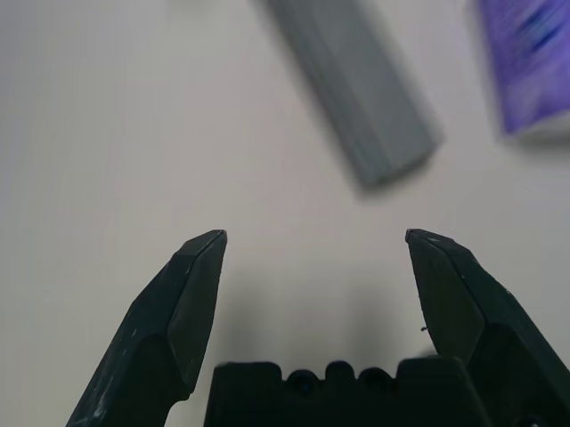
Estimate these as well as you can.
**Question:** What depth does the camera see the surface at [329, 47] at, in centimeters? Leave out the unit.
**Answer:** 20.7

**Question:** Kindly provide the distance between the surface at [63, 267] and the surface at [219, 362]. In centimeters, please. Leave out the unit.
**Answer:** 9.3

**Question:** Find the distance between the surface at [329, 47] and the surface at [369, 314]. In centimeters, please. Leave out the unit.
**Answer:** 16.1

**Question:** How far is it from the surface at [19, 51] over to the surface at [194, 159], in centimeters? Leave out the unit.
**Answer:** 10.9

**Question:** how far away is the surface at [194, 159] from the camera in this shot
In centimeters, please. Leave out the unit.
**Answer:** 20.2

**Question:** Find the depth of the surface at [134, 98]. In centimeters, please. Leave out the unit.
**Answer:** 20.0

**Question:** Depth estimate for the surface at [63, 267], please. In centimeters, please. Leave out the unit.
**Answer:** 17.5

